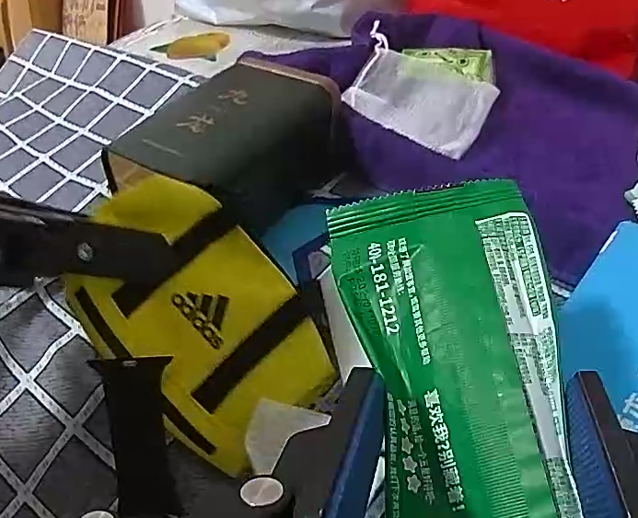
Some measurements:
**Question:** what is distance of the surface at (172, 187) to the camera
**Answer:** roughly 8.6 inches

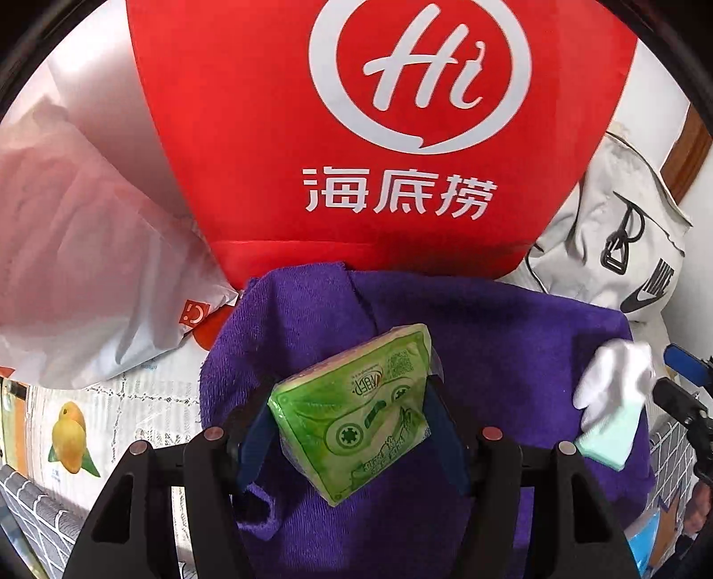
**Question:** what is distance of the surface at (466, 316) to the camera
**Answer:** roughly 7.0 inches

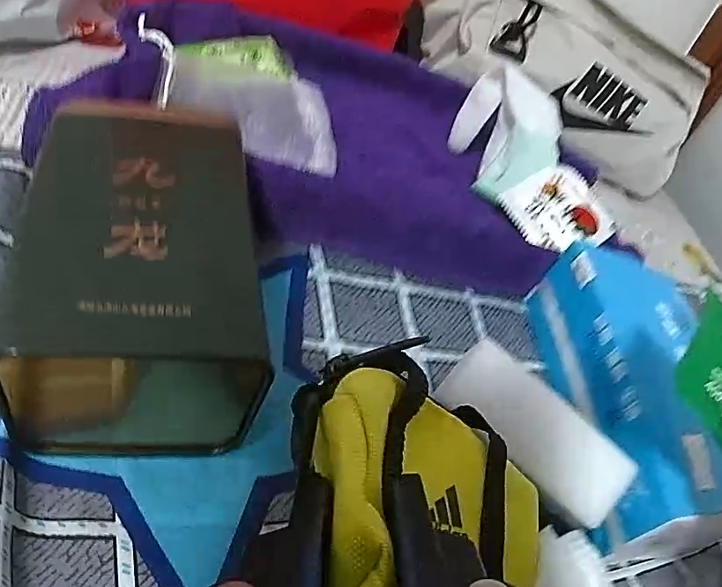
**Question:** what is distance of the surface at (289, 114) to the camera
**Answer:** roughly 12.0 inches

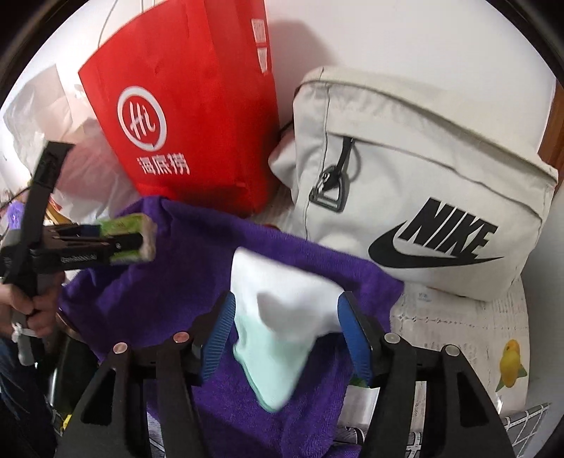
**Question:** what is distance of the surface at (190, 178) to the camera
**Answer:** roughly 8.9 inches

